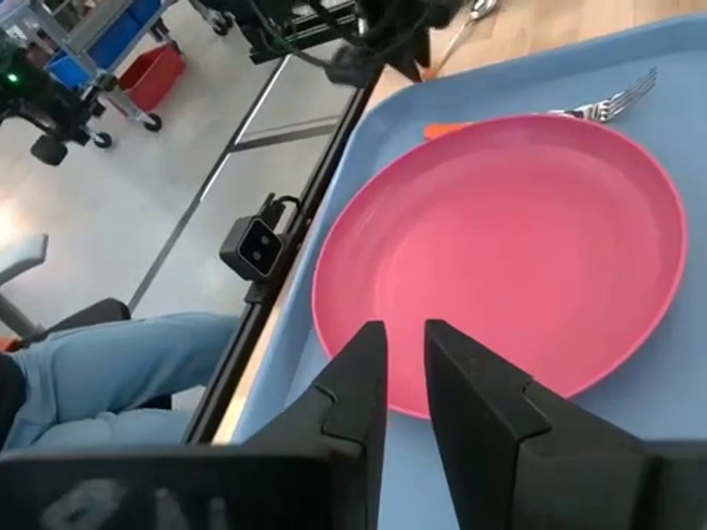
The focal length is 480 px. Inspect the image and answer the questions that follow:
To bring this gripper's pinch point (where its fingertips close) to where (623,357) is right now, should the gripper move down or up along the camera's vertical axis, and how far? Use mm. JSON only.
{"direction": "down", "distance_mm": 27}

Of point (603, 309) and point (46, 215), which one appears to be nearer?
point (603, 309)

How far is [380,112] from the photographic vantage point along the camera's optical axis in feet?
1.656

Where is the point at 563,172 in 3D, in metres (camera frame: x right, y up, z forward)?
(0.159, 0.070, 0.349)

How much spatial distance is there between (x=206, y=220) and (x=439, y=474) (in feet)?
7.276

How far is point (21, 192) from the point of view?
3.874 meters

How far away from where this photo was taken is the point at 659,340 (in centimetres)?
25.8

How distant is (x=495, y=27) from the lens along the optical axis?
0.529 meters

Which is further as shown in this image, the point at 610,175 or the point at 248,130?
the point at 248,130

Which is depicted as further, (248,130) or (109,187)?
(109,187)

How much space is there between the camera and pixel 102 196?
123.29 inches

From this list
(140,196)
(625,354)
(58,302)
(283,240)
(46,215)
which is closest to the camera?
(625,354)

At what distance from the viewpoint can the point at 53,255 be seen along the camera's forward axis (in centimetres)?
293.4

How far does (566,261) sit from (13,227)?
4.157m

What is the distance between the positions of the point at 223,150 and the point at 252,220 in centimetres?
243.0

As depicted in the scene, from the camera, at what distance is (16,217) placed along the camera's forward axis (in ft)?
11.815

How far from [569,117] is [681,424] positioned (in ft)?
0.749

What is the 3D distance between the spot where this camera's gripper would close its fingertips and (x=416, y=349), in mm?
215

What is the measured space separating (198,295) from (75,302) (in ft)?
2.978

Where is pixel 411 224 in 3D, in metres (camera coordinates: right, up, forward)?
(0.050, 0.034, 0.398)

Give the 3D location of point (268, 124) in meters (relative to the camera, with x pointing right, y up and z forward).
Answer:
(-0.467, 0.782, 2.629)

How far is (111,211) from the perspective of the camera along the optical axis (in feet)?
9.588

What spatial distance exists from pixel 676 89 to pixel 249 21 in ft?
1.994

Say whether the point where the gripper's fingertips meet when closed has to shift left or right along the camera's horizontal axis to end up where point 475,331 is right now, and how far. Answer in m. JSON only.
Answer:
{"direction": "right", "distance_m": 0.067}

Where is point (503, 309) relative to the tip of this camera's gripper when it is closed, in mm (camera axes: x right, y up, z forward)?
(86, -11, 201)

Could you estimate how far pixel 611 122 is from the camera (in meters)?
0.367

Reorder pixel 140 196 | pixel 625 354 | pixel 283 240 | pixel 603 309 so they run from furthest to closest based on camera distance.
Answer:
pixel 140 196, pixel 283 240, pixel 603 309, pixel 625 354
